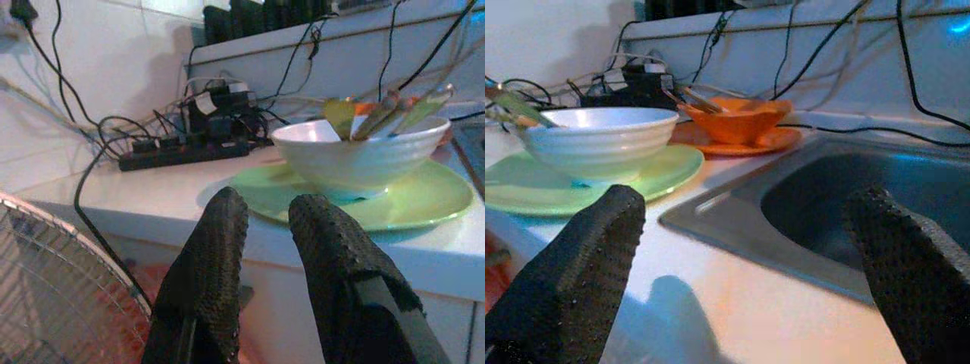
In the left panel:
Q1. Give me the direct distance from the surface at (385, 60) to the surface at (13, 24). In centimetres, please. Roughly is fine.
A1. About 67 centimetres.

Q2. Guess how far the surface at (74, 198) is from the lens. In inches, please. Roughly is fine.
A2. About 17 inches from the camera.

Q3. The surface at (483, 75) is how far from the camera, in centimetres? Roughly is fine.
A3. About 57 centimetres.

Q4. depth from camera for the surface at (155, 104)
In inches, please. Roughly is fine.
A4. 31 inches from the camera.

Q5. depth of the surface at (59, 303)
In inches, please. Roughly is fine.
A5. The surface at (59, 303) sits about 11 inches away.

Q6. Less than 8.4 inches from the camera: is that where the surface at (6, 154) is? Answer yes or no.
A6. no

